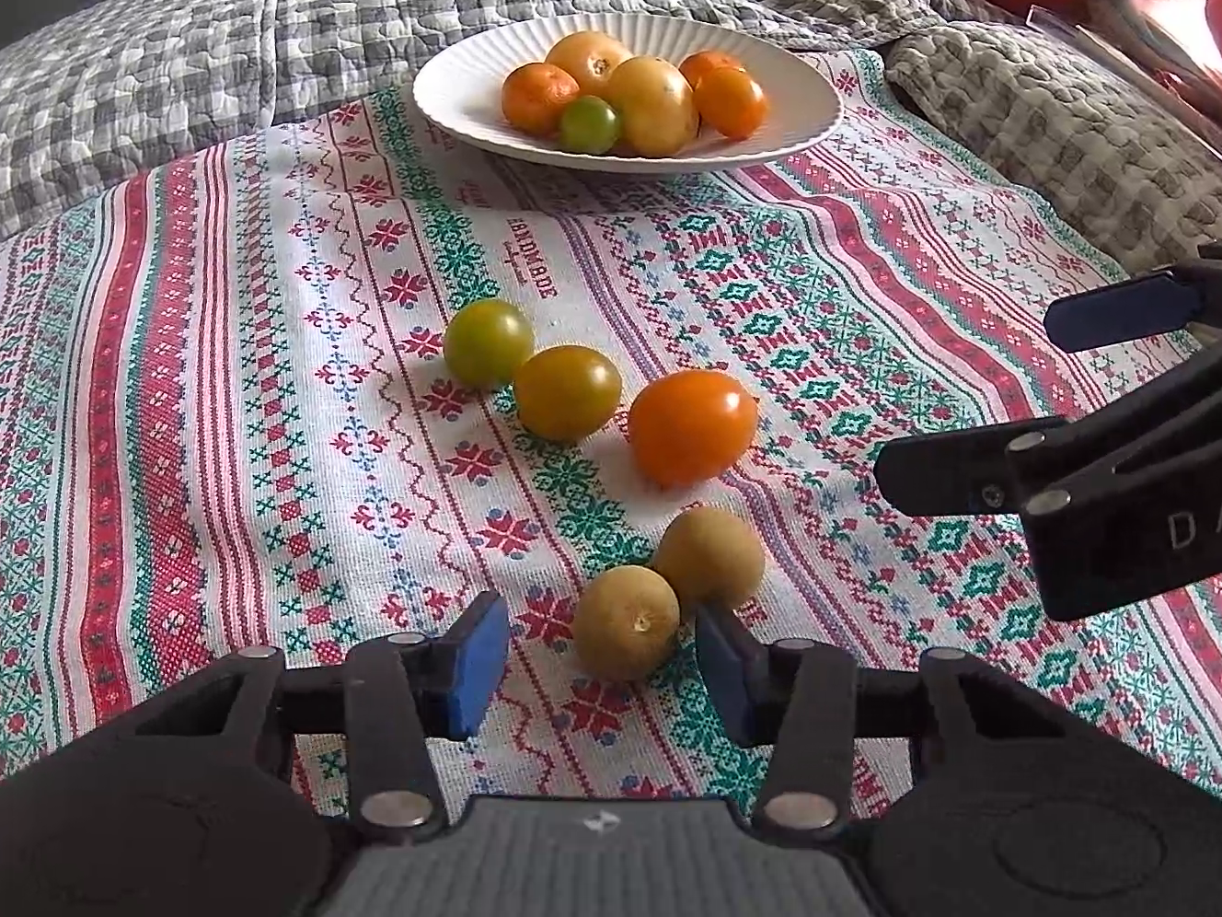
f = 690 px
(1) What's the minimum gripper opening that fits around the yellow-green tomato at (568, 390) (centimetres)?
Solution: My estimate is 3.2 cm.
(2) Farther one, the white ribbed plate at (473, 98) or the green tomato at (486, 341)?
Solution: Looks like the white ribbed plate.
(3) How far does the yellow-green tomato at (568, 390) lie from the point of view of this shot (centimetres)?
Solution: Close to 19.6 cm.
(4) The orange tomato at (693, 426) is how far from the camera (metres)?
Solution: Maybe 0.186 m.
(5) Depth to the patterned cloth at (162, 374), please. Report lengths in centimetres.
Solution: Roughly 20.7 cm from the viewpoint.
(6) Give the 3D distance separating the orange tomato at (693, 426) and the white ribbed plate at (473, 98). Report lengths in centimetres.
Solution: Somewhere around 22.6 cm.
